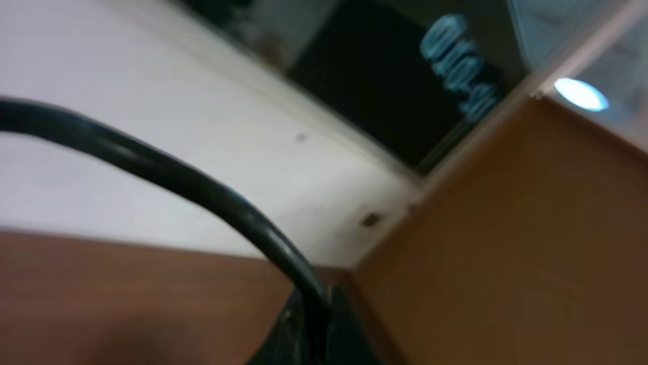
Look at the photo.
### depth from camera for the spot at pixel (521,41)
I'd say 81.6 centimeters.

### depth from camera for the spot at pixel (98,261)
I'd say 53.2 centimeters.

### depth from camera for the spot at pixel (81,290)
I'd say 47.8 centimeters.

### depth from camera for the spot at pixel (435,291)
I'd say 95.7 centimeters.

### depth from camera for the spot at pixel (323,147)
I'd say 68.3 centimeters.

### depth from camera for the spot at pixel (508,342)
I'd say 80.9 centimeters.

